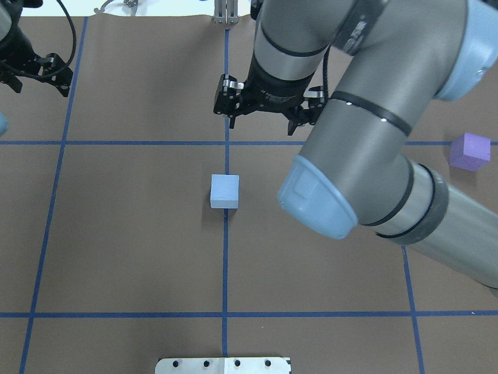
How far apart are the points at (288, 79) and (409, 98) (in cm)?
14.3
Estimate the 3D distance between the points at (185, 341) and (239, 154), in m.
0.44
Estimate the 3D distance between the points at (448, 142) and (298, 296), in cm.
54.0
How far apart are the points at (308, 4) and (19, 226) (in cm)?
79.5
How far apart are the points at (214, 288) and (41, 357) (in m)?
0.37
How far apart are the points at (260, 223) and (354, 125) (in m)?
0.55
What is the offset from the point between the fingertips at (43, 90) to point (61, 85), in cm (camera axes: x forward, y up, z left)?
-4.3, -0.4, -5.6
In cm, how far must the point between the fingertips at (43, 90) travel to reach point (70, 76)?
8.9
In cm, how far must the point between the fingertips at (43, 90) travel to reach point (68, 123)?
23.2
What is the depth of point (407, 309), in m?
0.77
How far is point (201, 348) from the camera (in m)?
0.73
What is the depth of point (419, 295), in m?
0.78
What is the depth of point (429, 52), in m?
0.28
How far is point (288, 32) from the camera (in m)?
0.33
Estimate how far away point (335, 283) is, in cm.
78.7
